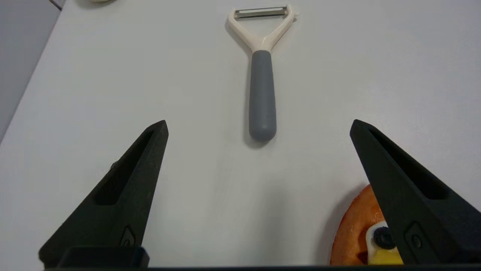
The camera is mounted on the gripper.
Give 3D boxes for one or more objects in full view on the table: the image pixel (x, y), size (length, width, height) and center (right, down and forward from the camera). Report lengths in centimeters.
gray handled vegetable peeler: [262, 125], [13.4, 6.1, 2.2], [1.8, -5.9, 22.6] cm

